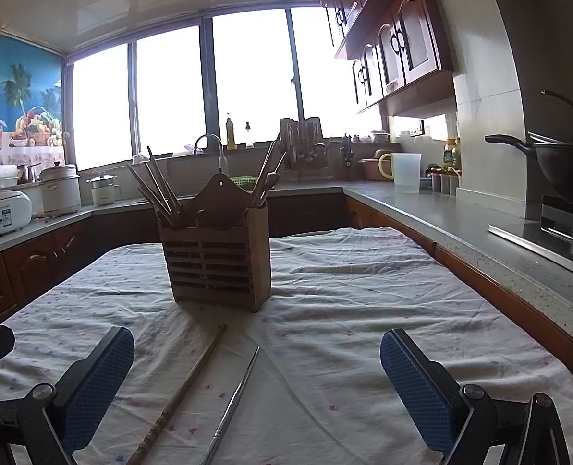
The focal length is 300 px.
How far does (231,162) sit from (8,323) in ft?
5.356

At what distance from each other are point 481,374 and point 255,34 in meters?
2.234

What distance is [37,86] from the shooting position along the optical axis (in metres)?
1.368

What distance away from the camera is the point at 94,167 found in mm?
1869

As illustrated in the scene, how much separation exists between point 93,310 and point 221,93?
1851 millimetres

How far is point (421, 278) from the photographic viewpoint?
16.51 inches

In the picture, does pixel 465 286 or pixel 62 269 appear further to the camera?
pixel 62 269

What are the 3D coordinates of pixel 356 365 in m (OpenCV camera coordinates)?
(0.067, 0.121, 0.246)

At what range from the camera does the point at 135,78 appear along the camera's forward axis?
1.778 m

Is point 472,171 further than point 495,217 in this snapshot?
Yes

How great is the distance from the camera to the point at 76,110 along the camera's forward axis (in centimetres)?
178.4

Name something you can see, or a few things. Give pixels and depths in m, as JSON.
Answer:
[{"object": "cloth", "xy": [345, 297], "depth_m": 0.382}, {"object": "wooden chopstick", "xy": [177, 400], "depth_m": 0.203}, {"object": "metal chopstick", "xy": [218, 434], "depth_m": 0.173}, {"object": "holder", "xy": [215, 266], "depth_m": 0.366}]

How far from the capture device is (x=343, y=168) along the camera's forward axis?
5.653 feet

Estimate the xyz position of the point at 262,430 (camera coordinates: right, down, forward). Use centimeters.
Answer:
(-1.4, 14.3, 17.9)

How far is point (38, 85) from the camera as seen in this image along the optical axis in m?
1.381

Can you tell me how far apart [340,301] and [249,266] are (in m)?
0.126

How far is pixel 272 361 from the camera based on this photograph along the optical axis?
10.32 inches

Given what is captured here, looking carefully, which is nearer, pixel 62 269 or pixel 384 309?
pixel 384 309
